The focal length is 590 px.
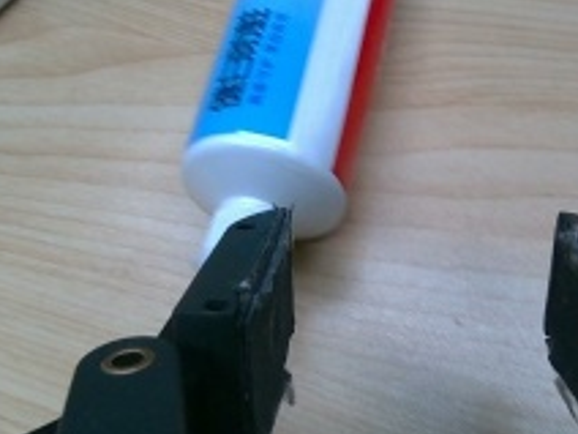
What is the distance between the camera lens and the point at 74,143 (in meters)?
0.18

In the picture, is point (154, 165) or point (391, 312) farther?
point (154, 165)

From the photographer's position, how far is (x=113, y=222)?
6.44 inches

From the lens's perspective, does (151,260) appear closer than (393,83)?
Yes

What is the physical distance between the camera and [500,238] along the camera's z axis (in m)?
0.14

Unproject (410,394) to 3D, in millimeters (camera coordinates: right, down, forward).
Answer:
(27, 39, 126)

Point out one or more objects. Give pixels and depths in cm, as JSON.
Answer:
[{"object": "toothpaste tube", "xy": [306, 61], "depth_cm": 13.6}]

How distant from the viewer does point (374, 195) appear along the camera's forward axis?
0.511 feet

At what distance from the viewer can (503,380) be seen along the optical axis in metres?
0.12

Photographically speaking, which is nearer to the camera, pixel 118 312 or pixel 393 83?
pixel 118 312

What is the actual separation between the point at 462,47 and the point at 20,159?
134 mm

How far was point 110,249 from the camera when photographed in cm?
15.9

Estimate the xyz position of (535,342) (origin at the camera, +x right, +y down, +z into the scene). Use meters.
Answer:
(0.057, 0.029, 0.128)

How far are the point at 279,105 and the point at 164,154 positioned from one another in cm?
5.6

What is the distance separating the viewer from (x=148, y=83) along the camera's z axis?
7.49 inches

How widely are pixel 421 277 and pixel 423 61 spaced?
7.4 centimetres

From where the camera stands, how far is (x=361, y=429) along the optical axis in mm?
124

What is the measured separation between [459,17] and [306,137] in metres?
0.09
